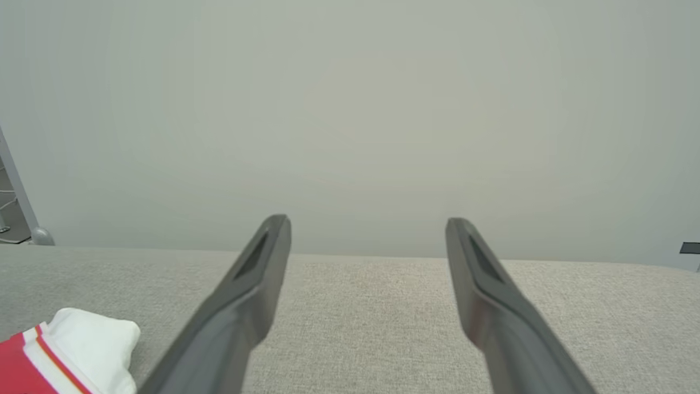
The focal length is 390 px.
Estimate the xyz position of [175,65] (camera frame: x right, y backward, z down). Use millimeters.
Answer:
(-260, -580, -196)

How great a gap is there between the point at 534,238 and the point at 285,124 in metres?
0.418

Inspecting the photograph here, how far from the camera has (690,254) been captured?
22.67 inches

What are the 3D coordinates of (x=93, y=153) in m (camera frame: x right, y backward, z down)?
(-0.443, -0.672, -0.074)

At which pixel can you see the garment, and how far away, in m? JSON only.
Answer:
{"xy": [3, 376], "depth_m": 0.239}

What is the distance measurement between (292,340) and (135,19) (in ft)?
1.715

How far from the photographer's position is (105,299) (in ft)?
1.181

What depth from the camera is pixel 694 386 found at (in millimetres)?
262

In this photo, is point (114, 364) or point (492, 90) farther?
point (492, 90)

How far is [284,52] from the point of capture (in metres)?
0.545

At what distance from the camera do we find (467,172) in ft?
1.882

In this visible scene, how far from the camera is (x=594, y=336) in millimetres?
307

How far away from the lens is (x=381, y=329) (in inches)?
12.56

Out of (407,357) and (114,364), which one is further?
(407,357)

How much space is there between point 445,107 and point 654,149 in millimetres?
288

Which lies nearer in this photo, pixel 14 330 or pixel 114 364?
pixel 114 364

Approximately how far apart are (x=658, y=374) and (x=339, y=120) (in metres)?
0.450

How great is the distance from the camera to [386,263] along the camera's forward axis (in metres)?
0.430
